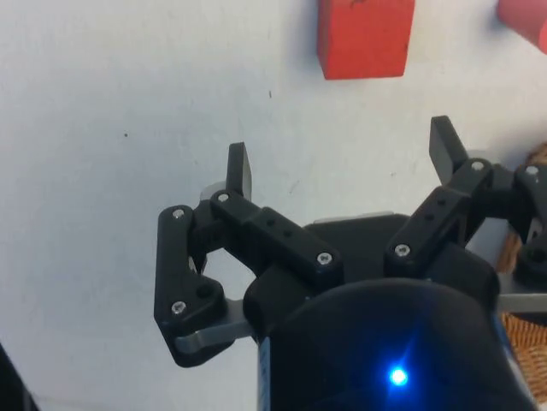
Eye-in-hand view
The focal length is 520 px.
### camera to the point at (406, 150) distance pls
Somewhere near 41.8 centimeters.

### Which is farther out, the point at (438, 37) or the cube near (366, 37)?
Farther: the point at (438, 37)

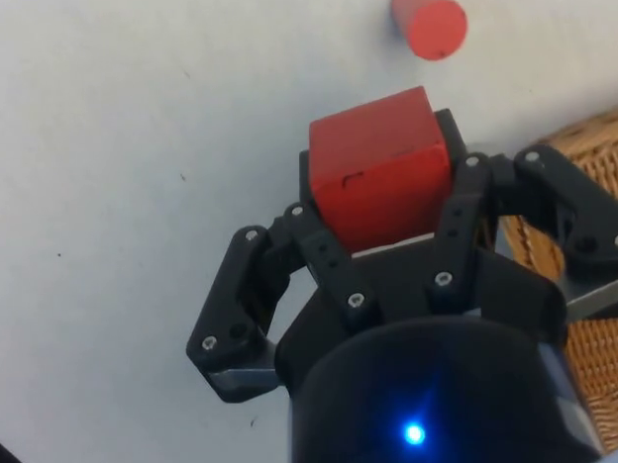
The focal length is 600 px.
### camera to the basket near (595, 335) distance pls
Somewhere near 45.7 centimeters.

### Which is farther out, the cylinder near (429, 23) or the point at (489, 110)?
Farther: the point at (489, 110)

